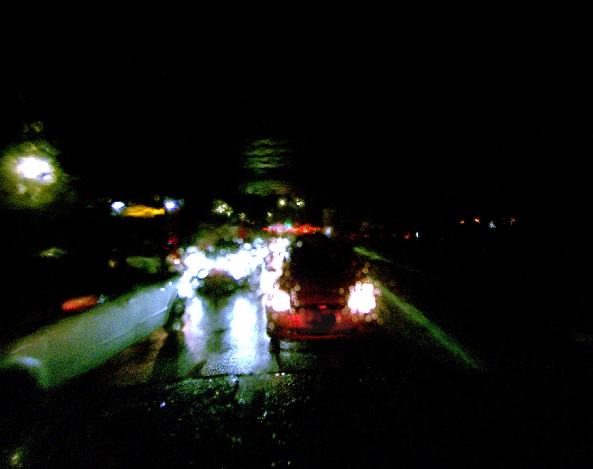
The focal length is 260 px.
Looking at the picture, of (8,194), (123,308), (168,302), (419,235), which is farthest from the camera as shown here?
(419,235)

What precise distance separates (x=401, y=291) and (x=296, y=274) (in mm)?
2988

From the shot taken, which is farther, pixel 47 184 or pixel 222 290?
pixel 47 184

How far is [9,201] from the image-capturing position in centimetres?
1123

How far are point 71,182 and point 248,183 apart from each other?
8732mm

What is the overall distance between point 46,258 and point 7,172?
3.64 m

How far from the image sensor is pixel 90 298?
2998 millimetres

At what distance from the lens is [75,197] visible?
14.0 m

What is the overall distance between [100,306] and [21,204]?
12558 millimetres

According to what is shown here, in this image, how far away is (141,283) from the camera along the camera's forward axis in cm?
436

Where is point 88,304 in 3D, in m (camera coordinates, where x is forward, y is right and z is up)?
(3.02, -2.19, -0.74)

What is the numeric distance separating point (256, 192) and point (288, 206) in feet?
195

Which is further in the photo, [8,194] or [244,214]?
[244,214]

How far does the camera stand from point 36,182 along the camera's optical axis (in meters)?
12.2

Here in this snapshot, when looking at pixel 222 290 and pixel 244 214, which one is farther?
pixel 244 214

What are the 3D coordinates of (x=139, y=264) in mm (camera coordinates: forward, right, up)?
(4147, -2298, -436)

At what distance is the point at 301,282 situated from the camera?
14.7 feet

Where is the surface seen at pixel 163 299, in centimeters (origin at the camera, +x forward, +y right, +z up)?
(422, -200, -99)

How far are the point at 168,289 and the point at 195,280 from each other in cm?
409

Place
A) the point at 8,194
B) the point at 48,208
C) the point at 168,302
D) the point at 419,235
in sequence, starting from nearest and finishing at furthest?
1. the point at 168,302
2. the point at 8,194
3. the point at 48,208
4. the point at 419,235

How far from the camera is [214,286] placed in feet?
27.5

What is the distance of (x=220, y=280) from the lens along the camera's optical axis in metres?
8.42

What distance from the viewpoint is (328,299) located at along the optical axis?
367cm
